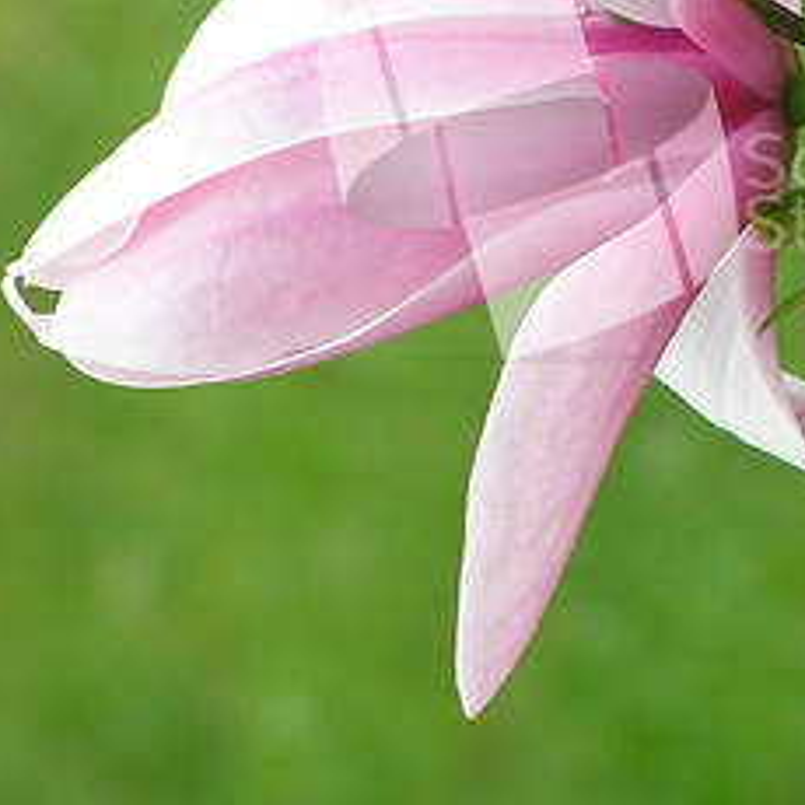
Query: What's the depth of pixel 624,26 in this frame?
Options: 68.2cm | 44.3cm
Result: 44.3cm
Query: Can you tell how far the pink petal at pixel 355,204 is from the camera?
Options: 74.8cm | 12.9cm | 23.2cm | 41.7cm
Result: 41.7cm
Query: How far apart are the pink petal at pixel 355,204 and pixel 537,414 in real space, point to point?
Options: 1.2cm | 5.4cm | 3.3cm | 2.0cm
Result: 3.3cm
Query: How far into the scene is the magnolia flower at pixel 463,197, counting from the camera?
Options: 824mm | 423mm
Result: 423mm
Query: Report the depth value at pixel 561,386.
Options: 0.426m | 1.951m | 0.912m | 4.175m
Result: 0.426m
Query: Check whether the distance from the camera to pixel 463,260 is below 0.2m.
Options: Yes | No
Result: No
